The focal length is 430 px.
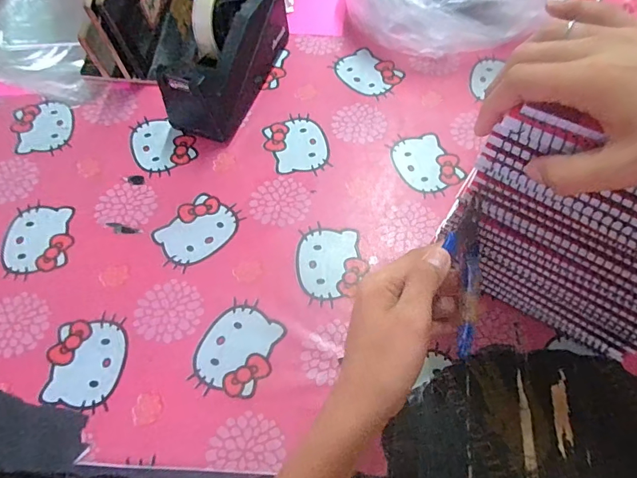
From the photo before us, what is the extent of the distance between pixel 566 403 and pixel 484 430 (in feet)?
0.272

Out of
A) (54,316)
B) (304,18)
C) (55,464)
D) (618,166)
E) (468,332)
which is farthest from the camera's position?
(304,18)

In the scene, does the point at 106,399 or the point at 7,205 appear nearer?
the point at 106,399

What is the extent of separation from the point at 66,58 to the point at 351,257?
1.606 feet

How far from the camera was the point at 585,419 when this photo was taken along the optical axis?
38.1cm

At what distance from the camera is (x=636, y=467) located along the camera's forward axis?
365 mm

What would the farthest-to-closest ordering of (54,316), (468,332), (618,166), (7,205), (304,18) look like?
(304,18), (7,205), (54,316), (468,332), (618,166)

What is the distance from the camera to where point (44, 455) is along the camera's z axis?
39.6 cm

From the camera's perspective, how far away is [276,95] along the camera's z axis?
560 millimetres

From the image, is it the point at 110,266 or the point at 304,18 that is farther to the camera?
the point at 304,18

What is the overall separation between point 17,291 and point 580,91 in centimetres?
53.2

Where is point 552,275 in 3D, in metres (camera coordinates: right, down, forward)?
(0.195, 0.030, 0.344)

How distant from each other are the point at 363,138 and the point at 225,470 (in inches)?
14.89

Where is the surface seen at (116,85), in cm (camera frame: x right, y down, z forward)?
(-27.1, -20.8, 58.6)

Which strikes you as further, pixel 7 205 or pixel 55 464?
pixel 7 205

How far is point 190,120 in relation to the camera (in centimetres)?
50.1

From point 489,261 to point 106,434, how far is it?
1.254 ft

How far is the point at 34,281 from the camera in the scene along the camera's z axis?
471 millimetres

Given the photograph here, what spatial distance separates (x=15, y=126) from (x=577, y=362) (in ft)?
2.313

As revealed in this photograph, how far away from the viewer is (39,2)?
2.121ft

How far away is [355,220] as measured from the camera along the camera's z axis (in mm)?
477

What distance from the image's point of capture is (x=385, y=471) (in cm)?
37.3

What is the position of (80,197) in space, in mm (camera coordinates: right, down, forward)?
(-274, -48, 510)
